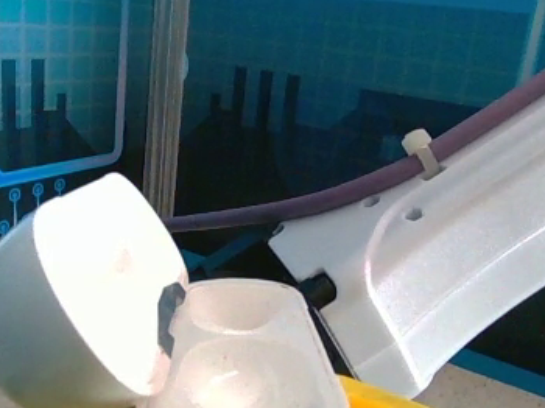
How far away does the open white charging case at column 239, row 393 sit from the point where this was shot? 6 cm
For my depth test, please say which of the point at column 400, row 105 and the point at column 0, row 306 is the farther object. the point at column 400, row 105
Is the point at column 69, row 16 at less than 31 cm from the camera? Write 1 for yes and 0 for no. 0
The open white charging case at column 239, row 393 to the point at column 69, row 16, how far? 79 cm
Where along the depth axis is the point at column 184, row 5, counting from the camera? 88 cm
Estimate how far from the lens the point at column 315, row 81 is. 82 cm
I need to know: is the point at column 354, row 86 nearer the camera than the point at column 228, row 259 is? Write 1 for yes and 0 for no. 0
